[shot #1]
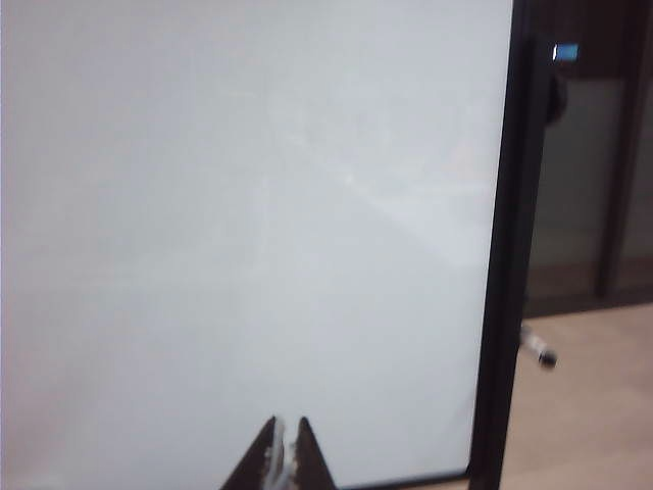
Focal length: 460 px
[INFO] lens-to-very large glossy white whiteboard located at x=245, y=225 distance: 0.44 m.
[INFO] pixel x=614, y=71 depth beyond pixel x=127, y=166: 1.74 m.
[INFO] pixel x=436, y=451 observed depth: 0.55 m.
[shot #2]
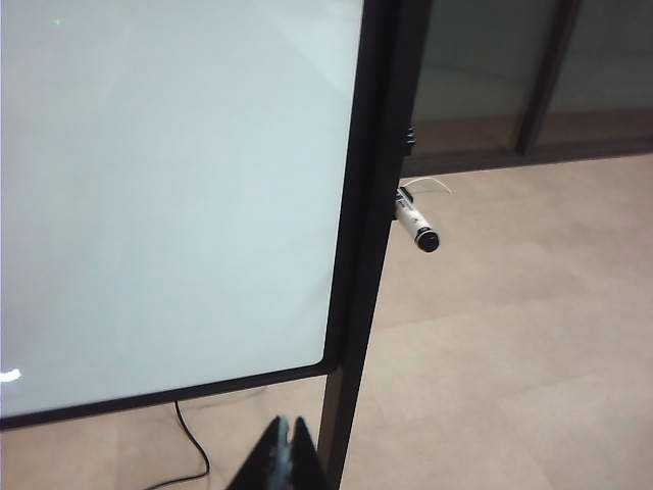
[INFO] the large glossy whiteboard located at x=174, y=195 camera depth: 0.30 m.
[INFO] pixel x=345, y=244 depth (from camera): 0.36 m.
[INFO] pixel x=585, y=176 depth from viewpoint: 2.51 m.
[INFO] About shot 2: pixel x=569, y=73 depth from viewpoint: 2.29 m.
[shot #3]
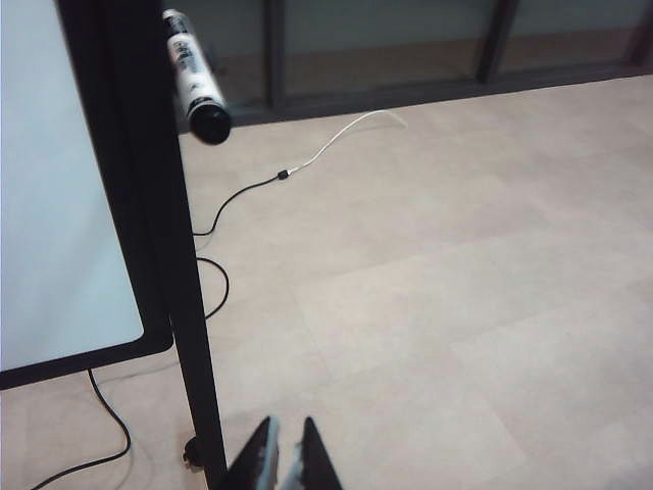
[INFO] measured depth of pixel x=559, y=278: 1.41 m.
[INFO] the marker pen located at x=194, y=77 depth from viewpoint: 0.18 m.
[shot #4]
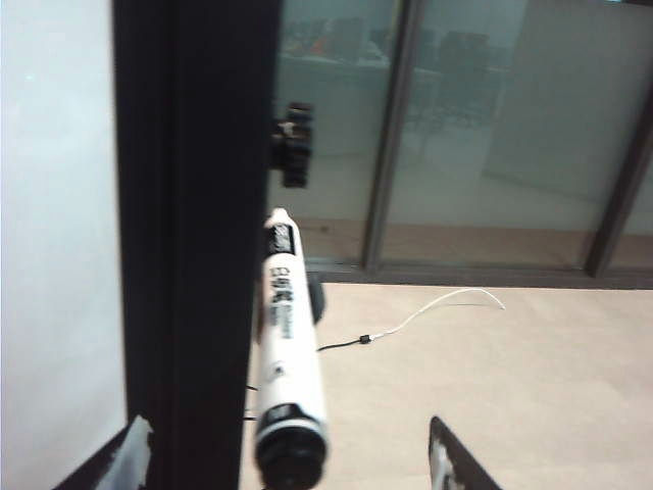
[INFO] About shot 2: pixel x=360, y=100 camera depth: 0.29 m.
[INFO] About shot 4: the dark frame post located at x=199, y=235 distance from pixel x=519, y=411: 1.50 m.
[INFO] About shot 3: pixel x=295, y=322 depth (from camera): 1.20 m.
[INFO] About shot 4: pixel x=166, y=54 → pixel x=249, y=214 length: 0.04 m.
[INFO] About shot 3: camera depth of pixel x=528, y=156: 1.97 m.
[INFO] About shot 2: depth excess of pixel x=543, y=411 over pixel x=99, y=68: 1.00 m.
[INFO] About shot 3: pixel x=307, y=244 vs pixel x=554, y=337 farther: Pixel x=307, y=244.
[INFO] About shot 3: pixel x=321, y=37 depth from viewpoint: 1.89 m.
